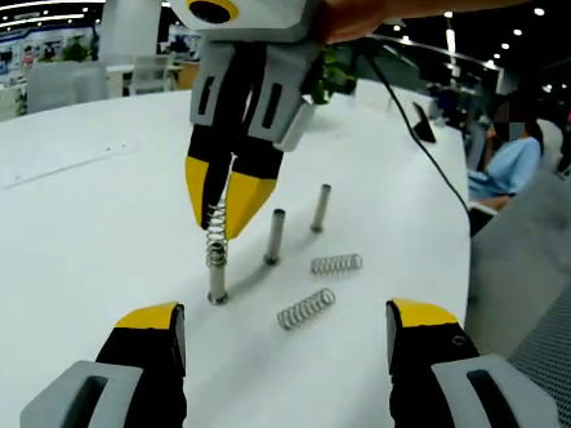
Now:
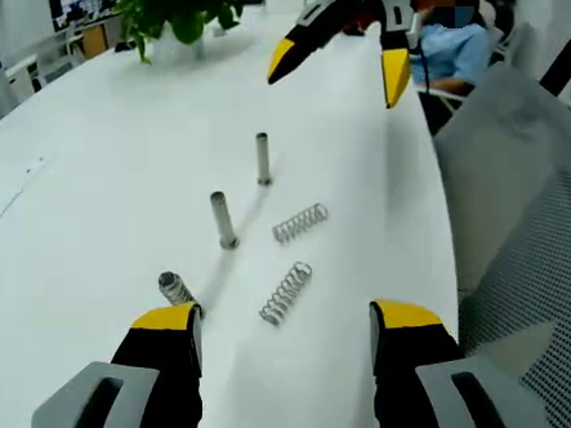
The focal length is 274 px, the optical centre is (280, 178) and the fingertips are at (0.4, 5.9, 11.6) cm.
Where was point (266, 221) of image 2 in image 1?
[307, 255]
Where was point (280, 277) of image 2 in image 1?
[306, 294]
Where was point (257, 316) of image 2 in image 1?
[274, 318]
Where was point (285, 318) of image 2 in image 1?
[300, 327]
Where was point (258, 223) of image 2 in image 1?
[300, 255]
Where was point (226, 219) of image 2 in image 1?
[278, 235]
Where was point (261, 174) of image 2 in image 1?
[314, 221]
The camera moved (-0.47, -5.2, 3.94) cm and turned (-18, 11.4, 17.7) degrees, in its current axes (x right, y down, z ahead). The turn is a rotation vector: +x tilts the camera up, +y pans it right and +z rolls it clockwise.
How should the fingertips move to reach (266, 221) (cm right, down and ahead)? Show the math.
In image 1: (307, 255)
Lens distortion: small
Without the rotation = (307, 255) rotated by (18, -11.4, -17.7) degrees = (261, 165)
Disparity in y = 165 − 221 = -56 px
Pixels from centre = 165 − 178 = -13 px
Depth = (focal length × move down − pixels from centre × move ahead) / disparity = (274 × (-5.2) − (-13) × 3.94) / (-56) = (-1424.8 − (-51.22)) / (-56) = -1373.58 / (-56) = 24.5 cm
Right of the camera = (x − centre x) × depth / focal length = (266 − 280) × 24.5 / 274 = -1.3 cm
Down from the camera = (y − centre y) × depth / focal length = (221 − 178) × 24.5 / 274 = 3.8 cm
Offset = (right, down, depth) − fingertips = (-1.3, 3.8, 24.5) − (0.4, 5.9, 11.6) = (-1.7, -2.1, 12.9) cm
Between the fingers? no
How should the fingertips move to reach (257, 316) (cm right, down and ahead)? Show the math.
In image 1: (274, 318)
Lens distortion: significant, but it mostly cancels in the depth
Without the rotation = (274, 318) rotated by (18, -11.4, -17.7) degrees = (249, 227)
Disparity in y = 227 − 316 = -89 px
Pixels from centre = 227 − 178 = 49 px
Depth = (focal length × move down − pixels from centre × move ahead) / disparity = (274 × (-5.2) − 49 × 3.94) / (-89) = (-1424.8 − 193.06) / (-89) = -1617.86 / (-89) = 18.2 cm
Right of the camera ≈ -1.7 cm
Down from the camera ≈ 10.2 cm
Offset = (right, down, depth) − fingertips = (-1.7, 10.2, 18.2) − (0.4, 5.9, 11.6) = (-2.1, 4.3, 6.6) cm
Between the fingers? no
